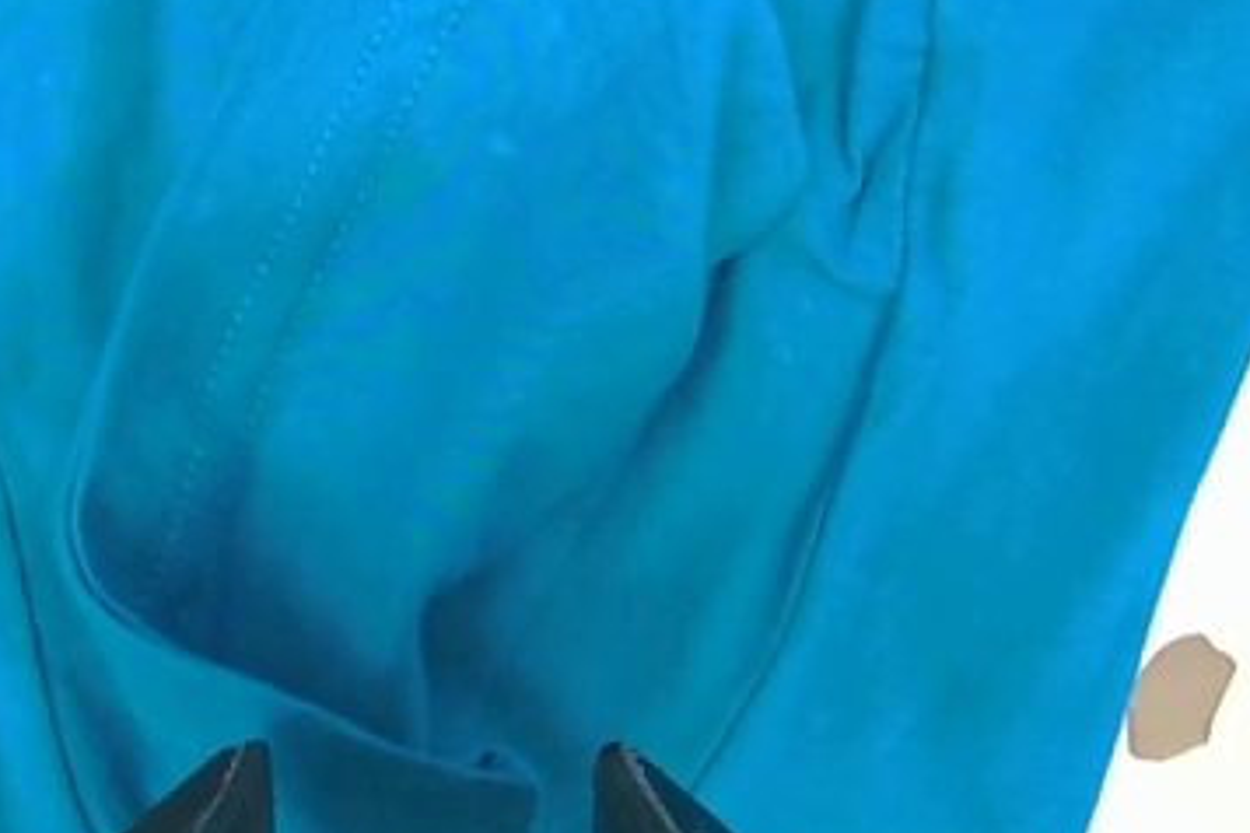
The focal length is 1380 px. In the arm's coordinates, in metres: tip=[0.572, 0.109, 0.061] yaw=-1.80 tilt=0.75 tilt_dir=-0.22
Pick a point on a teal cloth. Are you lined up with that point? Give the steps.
Teal cloth: at (425, 271)
Going straight down, the gripper lands at: (432, 717)
Offset right in the picture ≈ -0.001 m
Offset up in the picture ≈ 0.058 m
Picture right, in the arm's axes = (cos(yaw), sin(yaw)) = (cos(-1.80), sin(-1.80)) = (-0.227, -0.974)
Picture up, in the arm's axes = (-sin(yaw), cos(yaw)) = (0.974, -0.227)
Move = offset right × picture right + offset up × picture up = -0.001 × (-0.227, -0.974) + 0.058 × (0.974, -0.227) = (0.057, -0.012) m
Goal = tip + move = (0.572, 0.109) + (0.057, -0.012) = (0.629, 0.097) m
Length of the move = √(0.057² + (-0.012)²) = 0.058 m
Lined up (within 0.02 m)? 0.058 ≥ 0.02, so no
